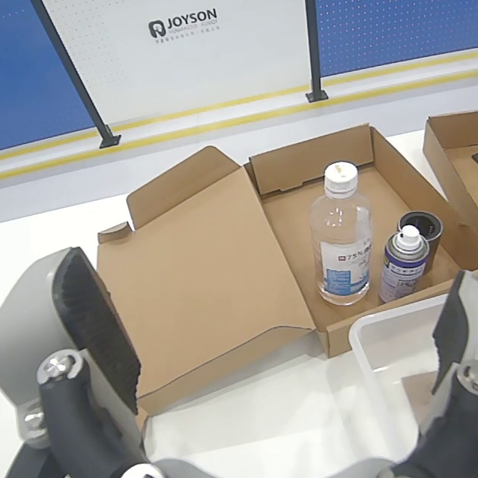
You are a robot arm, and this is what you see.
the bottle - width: 2.4 inches.
